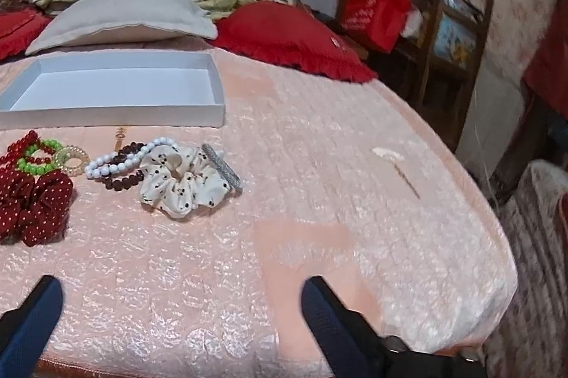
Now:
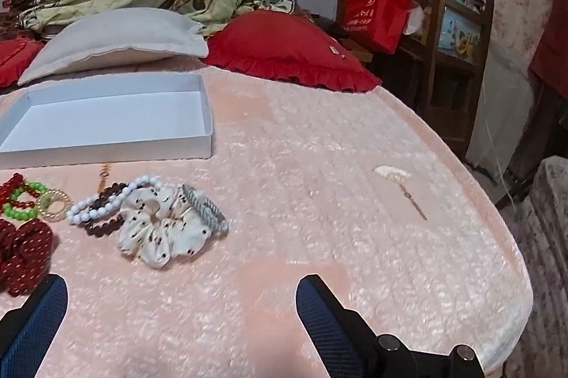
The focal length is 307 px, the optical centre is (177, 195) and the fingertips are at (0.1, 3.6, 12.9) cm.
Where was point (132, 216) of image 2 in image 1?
[154, 170]
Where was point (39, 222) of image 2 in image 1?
[60, 172]
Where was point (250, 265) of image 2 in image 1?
[264, 221]
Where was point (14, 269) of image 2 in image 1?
[33, 218]
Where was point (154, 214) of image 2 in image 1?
[174, 170]
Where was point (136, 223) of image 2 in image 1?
[158, 176]
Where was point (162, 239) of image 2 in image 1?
[185, 190]
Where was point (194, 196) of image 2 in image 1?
[215, 153]
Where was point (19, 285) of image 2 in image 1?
[37, 233]
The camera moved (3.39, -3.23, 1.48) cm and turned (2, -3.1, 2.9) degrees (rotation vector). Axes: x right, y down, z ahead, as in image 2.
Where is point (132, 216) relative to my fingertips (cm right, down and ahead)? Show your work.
In image 1: (154, 170)
Lens distortion: small
Corrected for the turn = (154, 170) rotated by (-2, 3.1, -2.9) degrees = (170, 182)
Parallax in x = 170 − 132 = 38 px
Pixels from centre = 170 − 177 = -7 px
Depth = (focal length × move right − pixels from centre × move ahead) ÷ parallax = (307 × 3.39 − (-7) × 1.48) ÷ 38 = (1040.73 − (-10.36)) ÷ 38 = 1051.09 ÷ 38 = 27.7 cm
Right of the camera = (x − centre x) × depth ÷ focal length = (132 − 177) × 27.7 ÷ 307 = -4.1 cm
Down from the camera = (y − centre y) × depth ÷ focal length = (216 − 195) × 27.7 ÷ 307 = 1.9 cm
From the fingertips = (right, down, depth) − fingertips = (-4.1, 1.9, 27.7) − (0.1, 3.6, 12.9) = (-4.2, -1.7, 14.8) cm
Between the fingers? no
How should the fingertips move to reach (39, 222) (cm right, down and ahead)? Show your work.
In image 1: (60, 172)
Lens distortion: too large to triangulate
Estimated depth ≈ 27.6 cm
Right of the camera ≈ -13.3 cm
Down from the camera ≈ 2.6 cm
From the fingertips = (right, down, depth) − fingertips = (-13.3, 2.6, 27.6) − (0.1, 3.6, 12.9) = (-13.4, -1.0, 14.7) cm
Between the fingers? no
